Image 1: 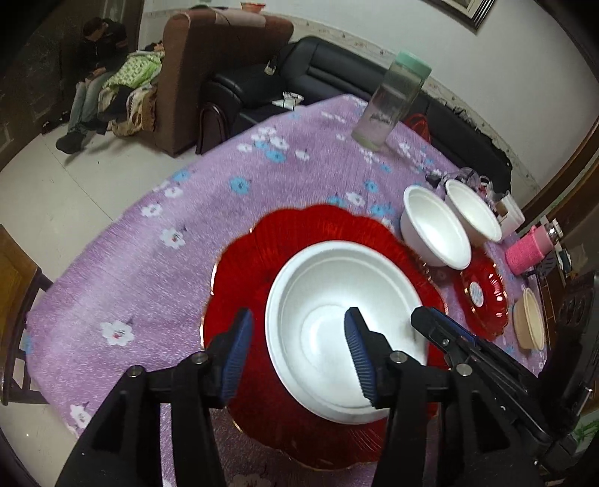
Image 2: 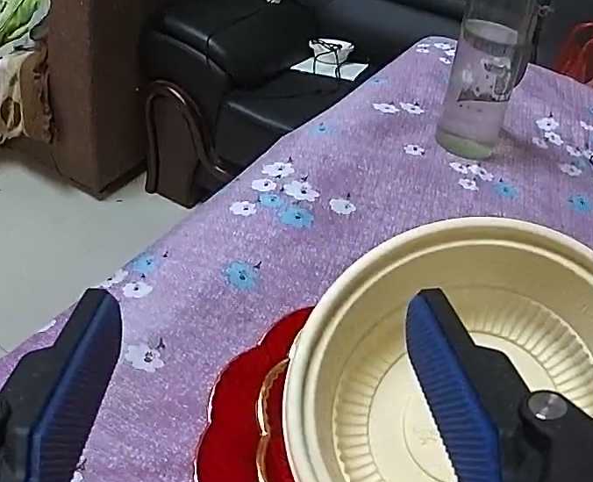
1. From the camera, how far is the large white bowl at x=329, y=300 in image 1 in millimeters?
179mm
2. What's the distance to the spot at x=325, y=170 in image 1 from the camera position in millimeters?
301mm
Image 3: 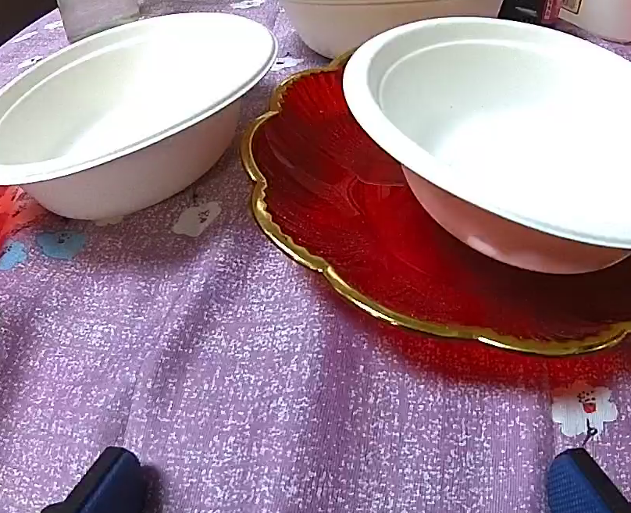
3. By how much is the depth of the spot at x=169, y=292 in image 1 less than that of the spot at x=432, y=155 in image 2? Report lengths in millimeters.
359mm
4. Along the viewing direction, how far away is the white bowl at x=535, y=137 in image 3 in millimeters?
175mm
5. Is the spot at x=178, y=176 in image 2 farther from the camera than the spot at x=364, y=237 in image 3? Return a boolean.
true
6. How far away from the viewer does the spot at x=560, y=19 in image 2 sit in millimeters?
1307mm
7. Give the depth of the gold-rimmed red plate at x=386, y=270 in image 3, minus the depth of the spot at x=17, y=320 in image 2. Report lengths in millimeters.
-1058mm
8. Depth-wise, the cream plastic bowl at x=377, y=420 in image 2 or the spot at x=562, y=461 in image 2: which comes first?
the spot at x=562, y=461 in image 2
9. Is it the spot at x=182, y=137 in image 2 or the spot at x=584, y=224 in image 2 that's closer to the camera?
the spot at x=584, y=224 in image 2
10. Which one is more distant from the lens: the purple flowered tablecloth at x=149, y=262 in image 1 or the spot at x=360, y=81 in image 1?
the spot at x=360, y=81 in image 1
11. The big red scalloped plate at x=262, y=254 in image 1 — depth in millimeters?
162mm
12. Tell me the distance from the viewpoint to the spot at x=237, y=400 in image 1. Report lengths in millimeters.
101mm
